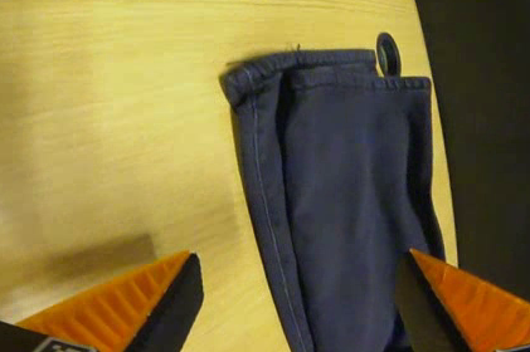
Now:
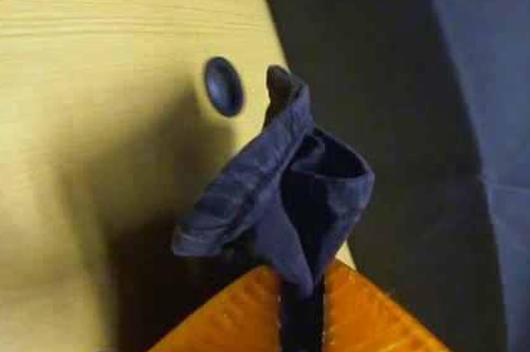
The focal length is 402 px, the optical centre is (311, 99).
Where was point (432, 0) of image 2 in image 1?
out of view
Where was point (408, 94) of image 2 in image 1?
[528, 81]
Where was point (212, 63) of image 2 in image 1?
[380, 38]
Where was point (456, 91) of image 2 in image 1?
out of view
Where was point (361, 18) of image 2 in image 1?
[497, 13]
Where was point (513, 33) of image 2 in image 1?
out of view
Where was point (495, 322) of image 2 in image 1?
out of view
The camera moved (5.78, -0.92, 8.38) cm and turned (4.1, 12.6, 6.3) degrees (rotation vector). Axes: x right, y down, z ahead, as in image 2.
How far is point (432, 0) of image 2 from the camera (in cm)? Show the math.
Same point in image 1: out of view, so can't triangulate
Depth by eye ~ 35.0 cm
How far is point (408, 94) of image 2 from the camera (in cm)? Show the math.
Same point in image 1: (528, 81)
Lens distortion: too large to triangulate
Depth by eye ~ 38.3 cm
